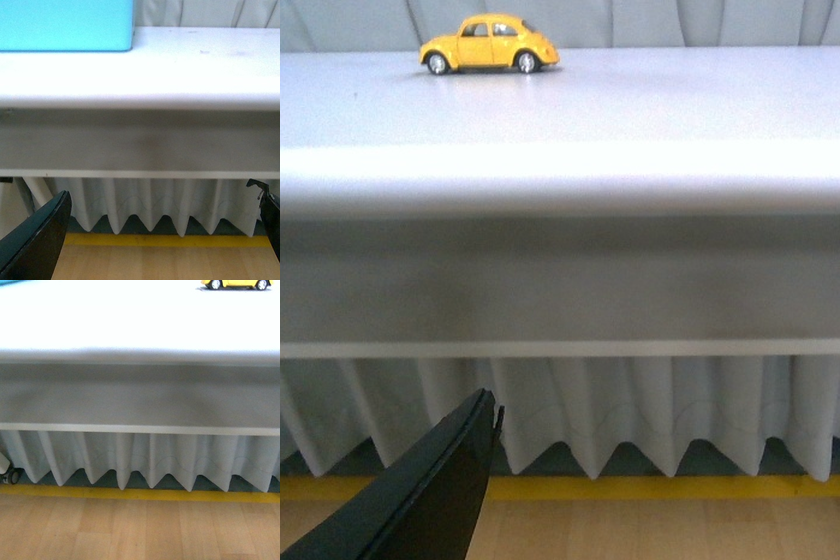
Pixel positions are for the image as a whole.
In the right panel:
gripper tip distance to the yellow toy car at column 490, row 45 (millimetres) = 396
